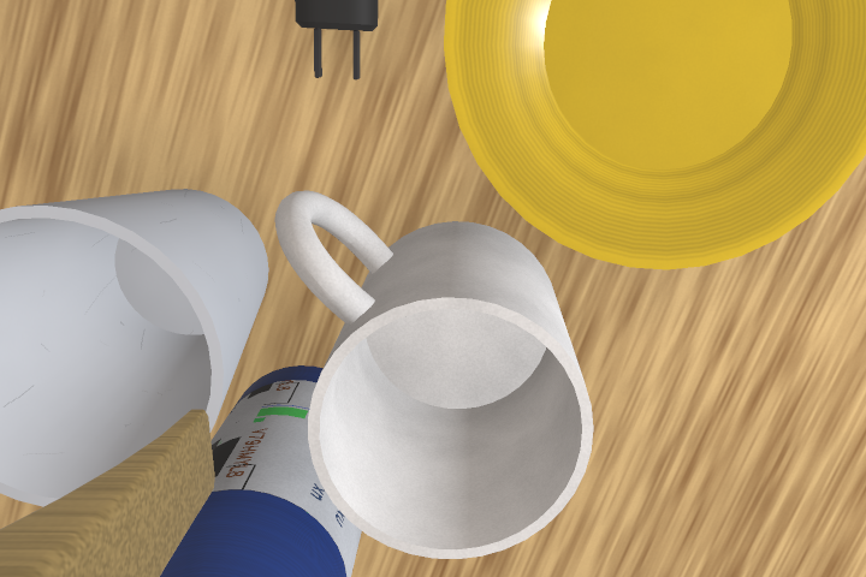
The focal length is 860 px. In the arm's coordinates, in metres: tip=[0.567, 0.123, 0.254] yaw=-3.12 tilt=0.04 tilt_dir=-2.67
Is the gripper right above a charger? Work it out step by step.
Charger: at (338, 19)
Where the gripper would land: (503, 217)
Offset right in the picture ≈ -0.053 m
Offset up in the picture ≈ 0.068 m
Picture right, in the arm's axes = (cos(yaw), sin(yaw)) = (cos(-3.12), sin(-3.12)) = (-1.000, -0.022)
Picture up, in the arm's axes = (-sin(yaw), cos(yaw)) = (0.022, -1.000)
Move = offset right × picture right + offset up × picture up = -0.053 × (-1.000, -0.022) + 0.068 × (0.022, -1.000) = (0.054, -0.067) m
New position = tip + move = (0.567, 0.123) + (0.054, -0.067) = (0.621, 0.056) m
Distance to move = √(0.054² + (-0.067)²) = 0.086 m
Lined up (within 0.02 m)? 0.086 ≥ 0.02, so no
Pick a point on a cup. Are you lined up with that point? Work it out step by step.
Cup: at (116, 328)
Where the gripper would land: (503, 217)
Offset right in the picture ≈ -0.135 m
Offset up in the picture ≈ -0.033 m
Picture right, in the arm's axes = (cos(yaw), sin(yaw)) = (cos(-3.12), sin(-3.12)) = (-1.000, -0.022)
Picture up, in the arm's axes = (-sin(yaw), cos(yaw)) = (0.022, -1.000)
Move = offset right × picture right + offset up × picture up = -0.135 × (-1.000, -0.022) + (-0.033) × (0.022, -1.000) = (0.134, 0.036) m
New position = tip + move = (0.567, 0.123) + (0.134, 0.036) = (0.701, 0.159) m
Distance to move = √(0.134² + 0.036²) = 0.139 m
Lined up (within 0.02 m)? 0.139 ≥ 0.02, so no
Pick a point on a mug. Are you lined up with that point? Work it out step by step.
Mug: at (440, 385)
Where the gripper would land: (503, 217)
Offset right in the picture ≈ -0.024 m
Offset up in the picture ≈ -0.062 m
Picture right, in the arm's axes = (cos(yaw), sin(yaw)) = (cos(-3.12), sin(-3.12)) = (-1.000, -0.022)
Picture up, in the arm's axes = (-sin(yaw), cos(yaw)) = (0.022, -1.000)
Move = offset right × picture right + offset up × picture up = -0.024 × (-1.000, -0.022) + (-0.062) × (0.022, -1.000) = (0.023, 0.063) m
New position = tip + move = (0.567, 0.123) + (0.023, 0.063) = (0.590, 0.186) m
Distance to move = √(0.023² + 0.063²) = 0.067 m
Lined up (within 0.02 m)? 0.067 ≥ 0.02, so no
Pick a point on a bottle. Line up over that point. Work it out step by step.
Bottle: at (267, 493)
Where the gripper would land: (503, 217)
Offset right in the picture ≈ -0.068 m
Offset up in the picture ≈ -0.057 m
Picture right, in the arm's axes = (cos(yaw), sin(yaw)) = (cos(-3.12), sin(-3.12)) = (-1.000, -0.022)
Picture up, in the arm's axes = (-sin(yaw), cos(yaw)) = (0.022, -1.000)
Move = offset right × picture right + offset up × picture up = -0.068 × (-1.000, -0.022) + (-0.057) × (0.022, -1.000) = (0.067, 0.058) m
New position = tip + move = (0.567, 0.123) + (0.067, 0.058) = (0.634, 0.181) m
Distance to move = √(0.067² + 0.058²) = 0.089 m
Lined up to begin with (within 0.02 m)? 0.089 ≥ 0.02, so no
